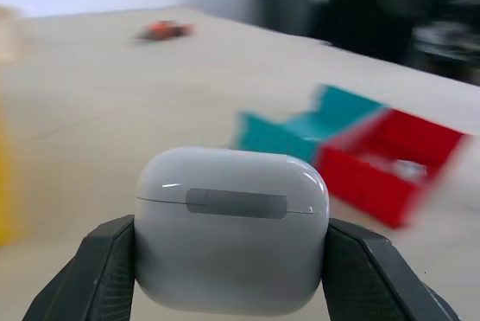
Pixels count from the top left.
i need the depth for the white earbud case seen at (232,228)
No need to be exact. 85 mm
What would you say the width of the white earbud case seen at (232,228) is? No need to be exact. 48 mm
